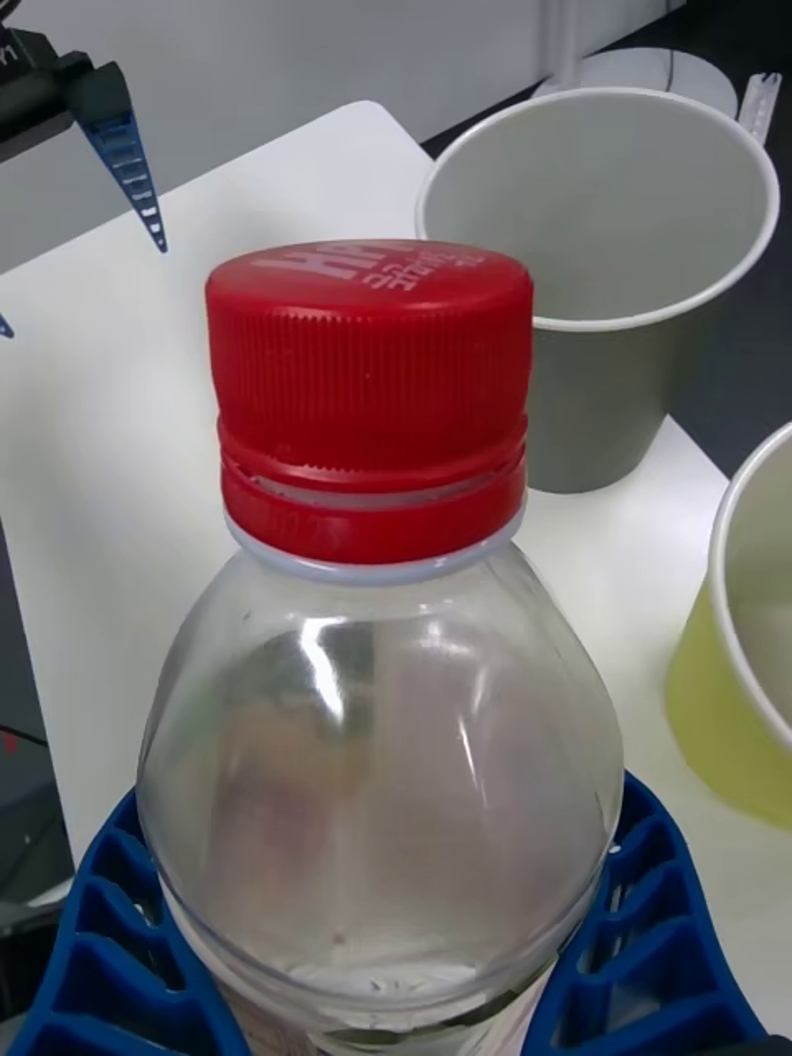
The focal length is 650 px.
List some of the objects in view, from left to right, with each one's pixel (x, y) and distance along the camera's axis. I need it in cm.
- gray paper cup: [631, 213], 48.0 cm
- yellow paper cup: [730, 690], 27.9 cm

